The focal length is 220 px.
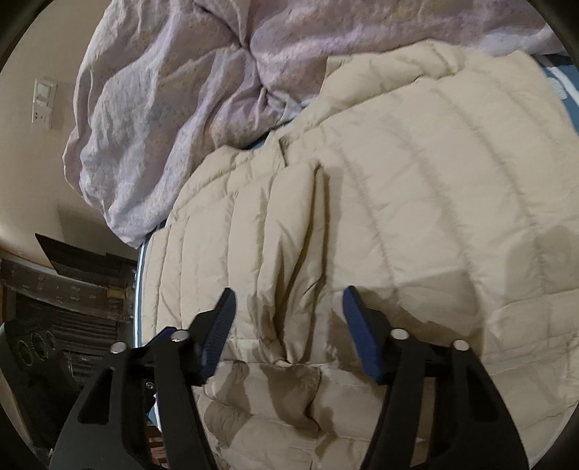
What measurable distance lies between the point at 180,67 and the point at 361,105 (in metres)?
0.22

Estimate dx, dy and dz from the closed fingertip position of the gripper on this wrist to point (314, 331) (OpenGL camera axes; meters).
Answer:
(0.014, -0.024, -0.001)

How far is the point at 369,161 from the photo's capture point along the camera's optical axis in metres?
0.14

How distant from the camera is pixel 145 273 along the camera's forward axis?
0.28 meters

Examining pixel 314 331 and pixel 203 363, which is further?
pixel 314 331

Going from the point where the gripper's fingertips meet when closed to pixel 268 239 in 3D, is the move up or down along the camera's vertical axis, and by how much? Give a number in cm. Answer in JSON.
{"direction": "up", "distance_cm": 3.4}

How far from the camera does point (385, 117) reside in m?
0.15

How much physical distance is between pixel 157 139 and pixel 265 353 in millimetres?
326

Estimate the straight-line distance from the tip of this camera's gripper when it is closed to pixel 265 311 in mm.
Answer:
20

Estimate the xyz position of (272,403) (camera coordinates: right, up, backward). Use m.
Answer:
(-0.013, -0.127, -0.133)

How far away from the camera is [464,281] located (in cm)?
8.5

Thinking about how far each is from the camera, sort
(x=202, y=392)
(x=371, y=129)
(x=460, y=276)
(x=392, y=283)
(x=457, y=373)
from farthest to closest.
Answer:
(x=202, y=392) → (x=371, y=129) → (x=392, y=283) → (x=460, y=276) → (x=457, y=373)

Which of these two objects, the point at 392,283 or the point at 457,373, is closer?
the point at 457,373

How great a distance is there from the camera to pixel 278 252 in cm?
13.4

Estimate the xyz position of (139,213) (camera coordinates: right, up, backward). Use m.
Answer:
(-0.344, 0.050, -0.427)

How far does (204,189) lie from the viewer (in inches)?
10.47

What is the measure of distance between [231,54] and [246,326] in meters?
0.30

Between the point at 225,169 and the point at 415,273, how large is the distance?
230 millimetres

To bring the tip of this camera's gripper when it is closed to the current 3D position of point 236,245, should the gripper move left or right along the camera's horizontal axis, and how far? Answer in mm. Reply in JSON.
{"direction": "left", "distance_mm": 40}

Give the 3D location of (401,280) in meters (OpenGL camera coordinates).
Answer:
(0.059, -0.024, -0.106)

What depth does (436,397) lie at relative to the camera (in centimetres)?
5.2

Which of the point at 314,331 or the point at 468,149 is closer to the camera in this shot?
the point at 468,149

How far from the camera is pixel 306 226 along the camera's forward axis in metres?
0.13

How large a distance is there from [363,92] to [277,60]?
10.9 centimetres

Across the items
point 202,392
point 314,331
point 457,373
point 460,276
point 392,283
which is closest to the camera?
point 457,373

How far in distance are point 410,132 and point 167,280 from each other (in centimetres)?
28.0

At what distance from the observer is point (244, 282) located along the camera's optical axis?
0.484 ft
